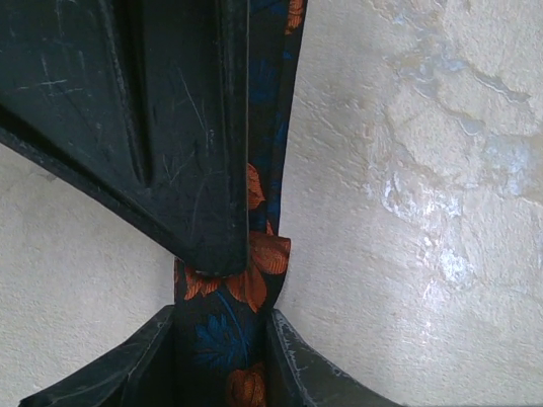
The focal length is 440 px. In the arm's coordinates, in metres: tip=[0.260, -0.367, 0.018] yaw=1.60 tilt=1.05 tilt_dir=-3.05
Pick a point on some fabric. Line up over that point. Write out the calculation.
Fabric: at (222, 306)
Going straight down, the gripper lands at: (223, 316)
Offset right in the image: about 0.003 m
Offset up in the image: about 0.002 m
Image right, in the arm's axes = (cos(yaw), sin(yaw)) = (cos(1.60), sin(1.60)) = (-0.029, 1.000)
Image up, in the arm's axes = (-sin(yaw), cos(yaw)) = (-1.000, -0.029)
Move = offset right * image right + offset up * image up = 0.003 * (-0.029, 1.000) + 0.002 * (-1.000, -0.029) = (-0.002, 0.003) m
Target = tip + move = (0.260, -0.367) + (-0.002, 0.003) = (0.258, -0.364) m
Distance to move = sqrt((-0.002)^2 + 0.003^2) = 0.004 m
Lined up before moving (within 0.02 m)? 0.004 < 0.02, so yes
